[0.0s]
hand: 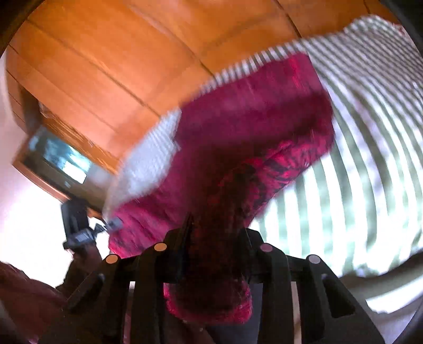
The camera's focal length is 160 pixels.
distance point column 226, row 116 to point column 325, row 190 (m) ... 0.256
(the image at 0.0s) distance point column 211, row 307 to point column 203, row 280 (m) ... 0.018
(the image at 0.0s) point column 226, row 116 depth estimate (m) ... 0.342
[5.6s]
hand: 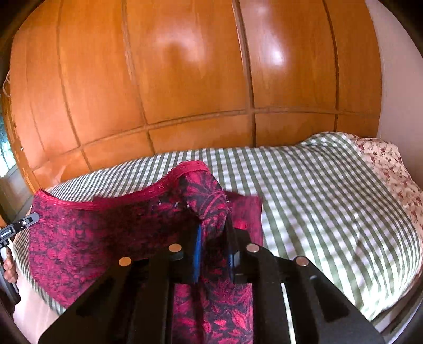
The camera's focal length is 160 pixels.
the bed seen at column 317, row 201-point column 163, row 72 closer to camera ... bed seen at column 317, row 201
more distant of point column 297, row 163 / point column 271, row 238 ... point column 297, row 163
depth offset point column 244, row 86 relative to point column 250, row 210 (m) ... 0.215
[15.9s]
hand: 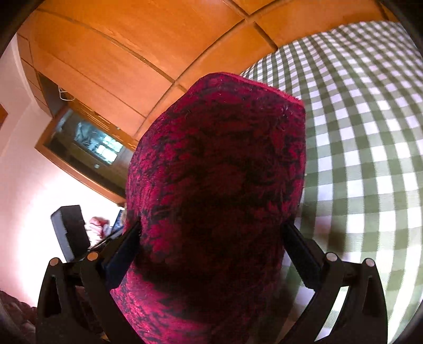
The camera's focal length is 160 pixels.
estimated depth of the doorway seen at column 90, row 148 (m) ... 2.615
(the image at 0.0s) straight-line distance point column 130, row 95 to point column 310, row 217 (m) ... 0.921
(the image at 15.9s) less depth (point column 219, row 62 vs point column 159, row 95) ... point column 219, row 62
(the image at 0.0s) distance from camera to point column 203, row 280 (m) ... 0.083
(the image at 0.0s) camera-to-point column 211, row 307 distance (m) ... 0.072
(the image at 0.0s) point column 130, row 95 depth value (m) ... 0.719
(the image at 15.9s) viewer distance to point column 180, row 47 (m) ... 0.415
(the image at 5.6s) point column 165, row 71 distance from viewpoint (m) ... 0.453
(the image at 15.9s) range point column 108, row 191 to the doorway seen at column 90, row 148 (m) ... 1.105
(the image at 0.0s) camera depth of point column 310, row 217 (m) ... 0.170
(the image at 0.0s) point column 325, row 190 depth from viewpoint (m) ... 0.167
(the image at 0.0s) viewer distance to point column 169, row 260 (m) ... 0.077
